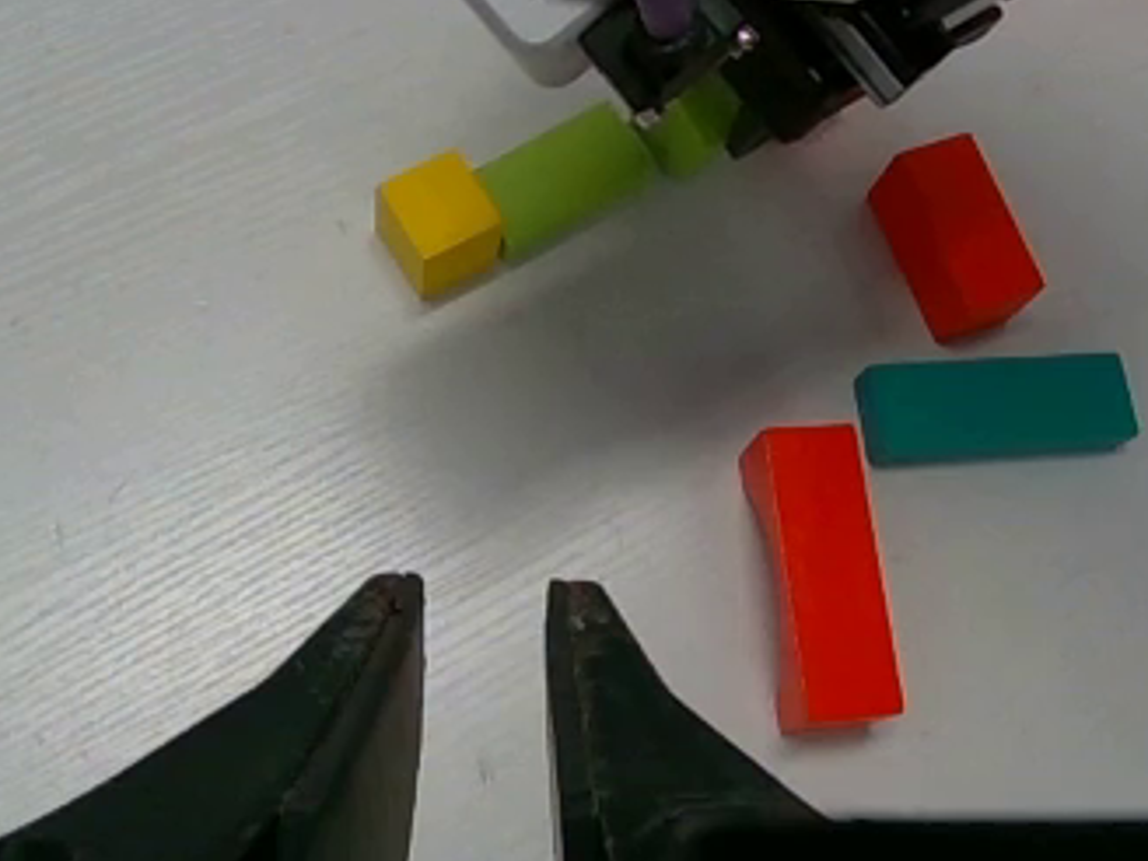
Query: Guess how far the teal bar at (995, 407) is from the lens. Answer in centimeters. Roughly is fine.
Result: around 38 centimeters
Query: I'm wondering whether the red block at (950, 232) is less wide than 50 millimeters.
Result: yes
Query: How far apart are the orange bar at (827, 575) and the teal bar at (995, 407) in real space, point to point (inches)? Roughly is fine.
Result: around 3 inches
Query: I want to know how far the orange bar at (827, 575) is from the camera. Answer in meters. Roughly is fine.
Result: around 0.34 meters
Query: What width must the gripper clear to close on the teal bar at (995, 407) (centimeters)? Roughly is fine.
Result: around 3 centimeters
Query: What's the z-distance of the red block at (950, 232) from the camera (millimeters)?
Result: around 378 millimeters
